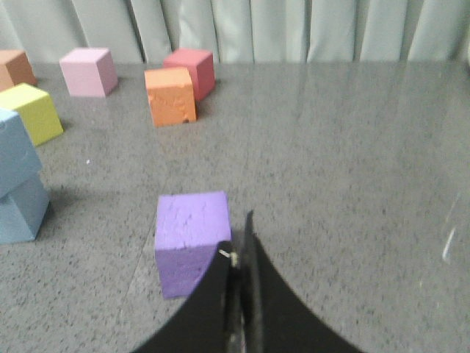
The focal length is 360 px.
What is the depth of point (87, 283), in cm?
31.5
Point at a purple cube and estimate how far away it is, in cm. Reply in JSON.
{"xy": [193, 220], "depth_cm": 28.9}
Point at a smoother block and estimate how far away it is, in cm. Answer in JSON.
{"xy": [30, 101], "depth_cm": 47.1}
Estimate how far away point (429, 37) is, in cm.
67.3
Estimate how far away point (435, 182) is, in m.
0.410
